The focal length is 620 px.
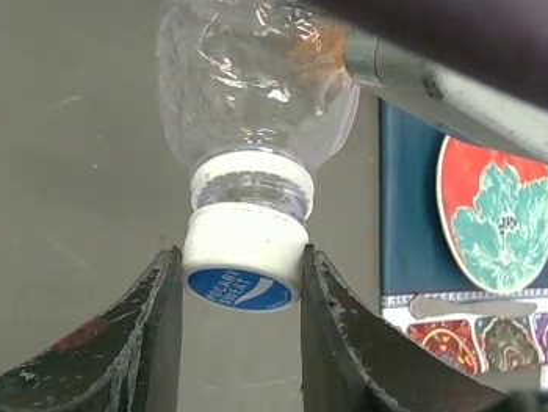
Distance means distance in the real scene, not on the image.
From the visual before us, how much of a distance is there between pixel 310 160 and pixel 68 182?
32.1cm

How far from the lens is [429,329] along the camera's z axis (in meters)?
0.644

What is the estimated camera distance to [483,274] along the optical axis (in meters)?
0.679

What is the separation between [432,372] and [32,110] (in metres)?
0.402

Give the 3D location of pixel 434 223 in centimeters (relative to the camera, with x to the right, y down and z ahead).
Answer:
(17.1, 1.8, 66.0)

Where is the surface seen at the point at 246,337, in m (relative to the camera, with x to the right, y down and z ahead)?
(-0.023, 0.109, 0.515)

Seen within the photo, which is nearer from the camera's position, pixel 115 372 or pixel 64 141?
pixel 115 372

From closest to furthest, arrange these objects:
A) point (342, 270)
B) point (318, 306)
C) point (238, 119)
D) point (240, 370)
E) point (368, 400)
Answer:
point (368, 400), point (318, 306), point (238, 119), point (240, 370), point (342, 270)

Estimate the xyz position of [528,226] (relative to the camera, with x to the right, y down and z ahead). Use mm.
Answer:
(307, 24, 746)

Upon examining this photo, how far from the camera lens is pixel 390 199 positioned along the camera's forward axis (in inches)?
24.49

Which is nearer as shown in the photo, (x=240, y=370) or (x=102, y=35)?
(x=102, y=35)

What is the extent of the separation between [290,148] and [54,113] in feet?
1.079

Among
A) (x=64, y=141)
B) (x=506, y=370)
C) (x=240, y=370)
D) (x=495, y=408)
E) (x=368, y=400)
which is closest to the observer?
(x=495, y=408)

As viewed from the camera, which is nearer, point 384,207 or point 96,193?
point 96,193

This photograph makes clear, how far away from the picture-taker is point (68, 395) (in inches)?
2.71

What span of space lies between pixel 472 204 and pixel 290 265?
0.596 m

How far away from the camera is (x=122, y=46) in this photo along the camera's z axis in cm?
46.8

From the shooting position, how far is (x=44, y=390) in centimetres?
7.0

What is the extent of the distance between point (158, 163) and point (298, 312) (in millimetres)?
183

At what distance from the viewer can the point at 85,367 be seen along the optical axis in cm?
8.0

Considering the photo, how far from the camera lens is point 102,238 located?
1.468 feet

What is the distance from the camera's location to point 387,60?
98mm

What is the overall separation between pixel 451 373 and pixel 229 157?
0.079 meters
